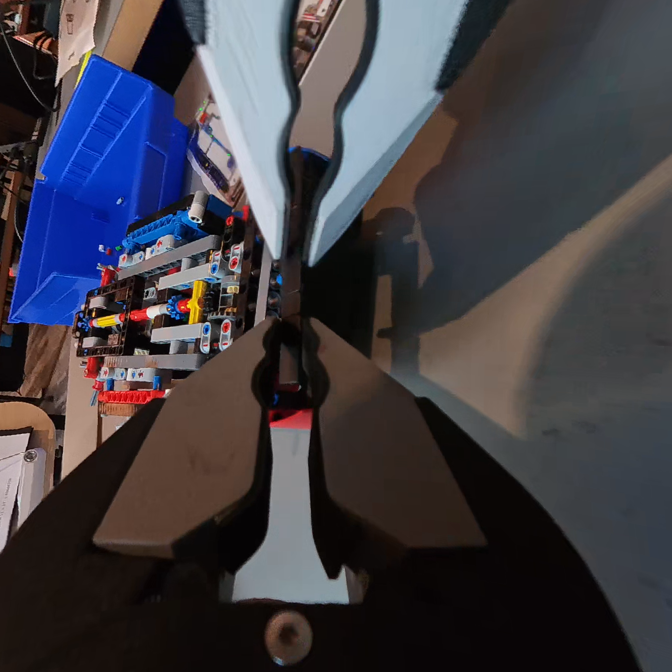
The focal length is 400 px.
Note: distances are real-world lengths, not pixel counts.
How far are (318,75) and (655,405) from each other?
0.270 m

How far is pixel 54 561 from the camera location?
0.055 m

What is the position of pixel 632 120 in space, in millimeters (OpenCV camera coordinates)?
(97, -71, 150)

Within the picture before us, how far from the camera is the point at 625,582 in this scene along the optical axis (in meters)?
0.122

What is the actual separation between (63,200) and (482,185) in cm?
60.6

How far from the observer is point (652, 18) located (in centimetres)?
15.3

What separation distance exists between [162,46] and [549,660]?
2.018 ft

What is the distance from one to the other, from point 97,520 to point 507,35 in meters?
0.233

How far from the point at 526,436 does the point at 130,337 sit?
0.761ft

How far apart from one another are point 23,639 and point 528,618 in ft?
0.225

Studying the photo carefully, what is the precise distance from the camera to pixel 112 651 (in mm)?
43

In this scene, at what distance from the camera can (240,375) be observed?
0.326 feet

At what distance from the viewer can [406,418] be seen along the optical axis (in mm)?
90

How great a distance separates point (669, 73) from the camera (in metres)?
0.146

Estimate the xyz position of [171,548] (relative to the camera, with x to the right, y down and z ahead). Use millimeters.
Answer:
(-27, 34, 59)

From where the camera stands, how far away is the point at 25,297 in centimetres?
50.4

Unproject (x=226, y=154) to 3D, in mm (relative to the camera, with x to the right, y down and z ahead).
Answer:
(-100, -159, 354)

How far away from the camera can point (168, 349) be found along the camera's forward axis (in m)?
0.231
